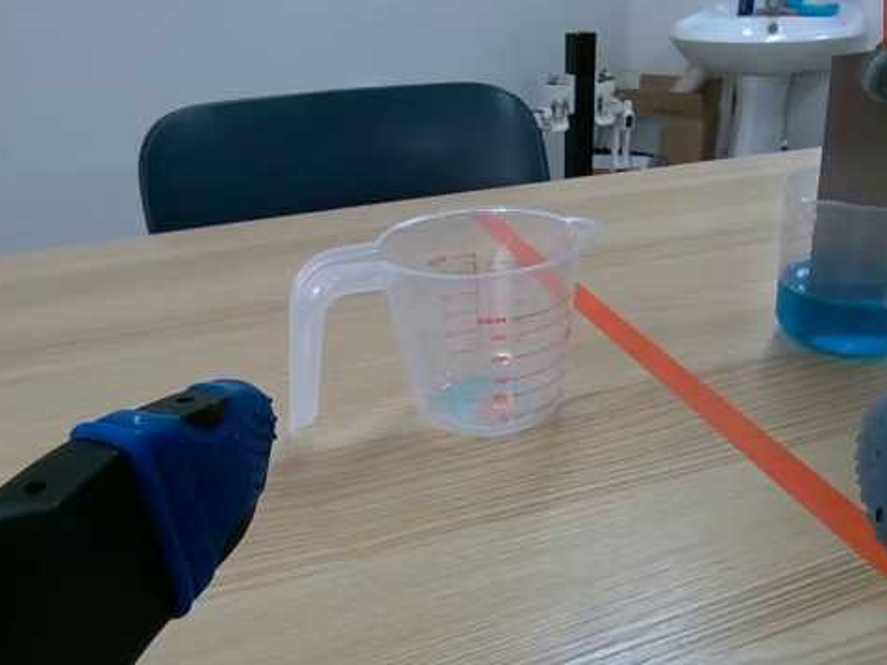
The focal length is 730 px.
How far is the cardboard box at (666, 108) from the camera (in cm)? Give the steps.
Real size ≈ 28.1 cm
Edges: (664, 156), (669, 74)
Size in the image = √((669 − 664)² + (156 − 74)²) = 82 px
Depth = focal length × real size / size in the image = 730 × 28.1 / 82 = 250.2 cm
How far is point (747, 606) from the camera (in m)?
0.251
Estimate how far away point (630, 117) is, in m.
2.124
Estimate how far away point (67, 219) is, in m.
1.722
